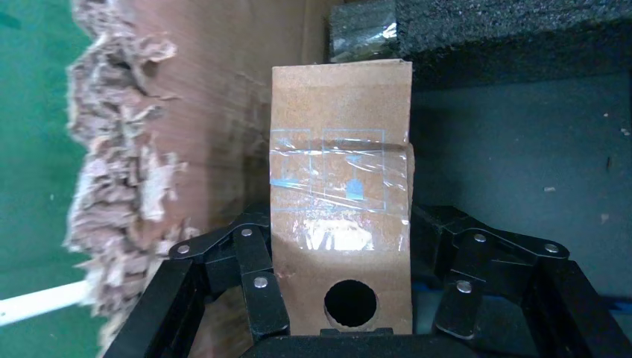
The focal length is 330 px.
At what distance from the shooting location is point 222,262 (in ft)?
0.367

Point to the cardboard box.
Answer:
(340, 201)

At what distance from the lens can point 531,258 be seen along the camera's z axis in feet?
0.345
